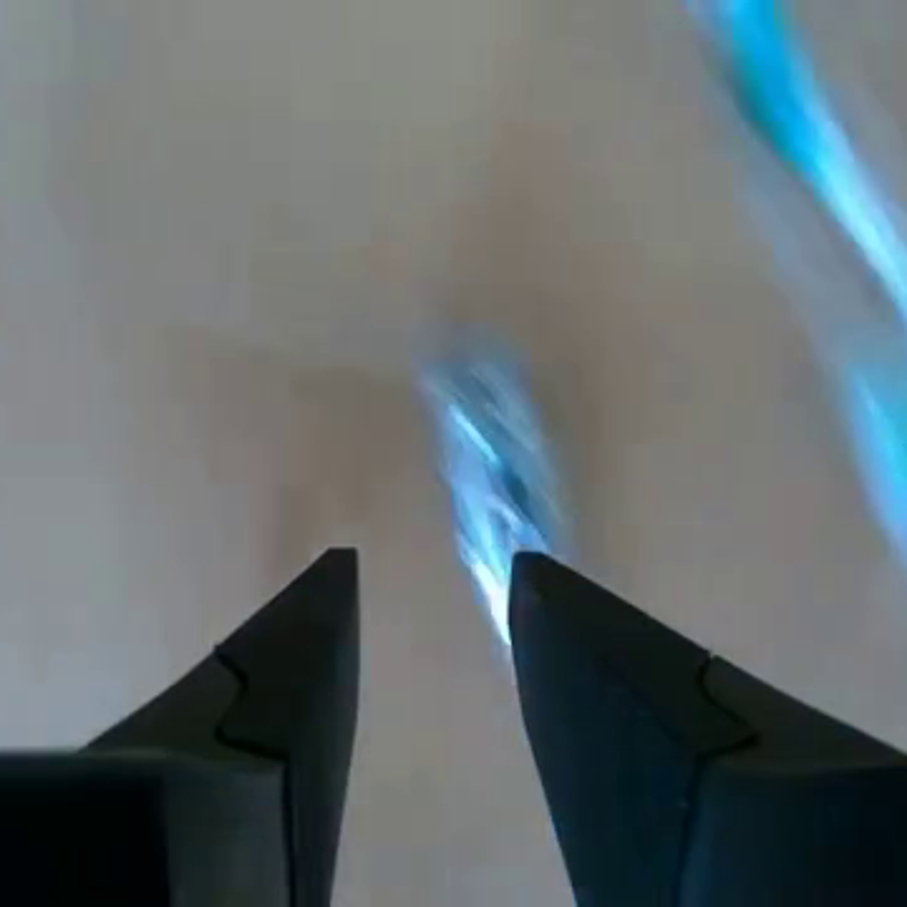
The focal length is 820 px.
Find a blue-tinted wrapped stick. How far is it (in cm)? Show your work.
Position in the image: (495, 479)
Edges: (454, 504), (555, 482)
Span in pixels = sqrt((555 - 454)^2 + (504 - 482)^2) = 103 px
Real span ≈ 2.0 cm
Depth = focal length * real span / span in pixels = 820 * 2.0 / 103 = 15.9 cm
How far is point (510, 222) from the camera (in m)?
0.146
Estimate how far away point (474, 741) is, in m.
0.174
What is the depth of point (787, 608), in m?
0.161
